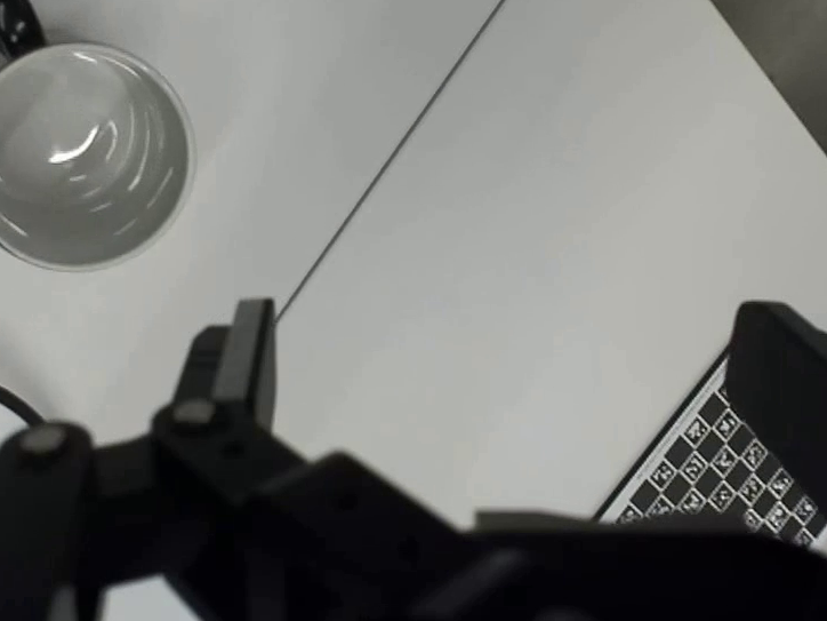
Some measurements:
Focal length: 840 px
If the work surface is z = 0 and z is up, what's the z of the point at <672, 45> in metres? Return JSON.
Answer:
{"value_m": 0.000}
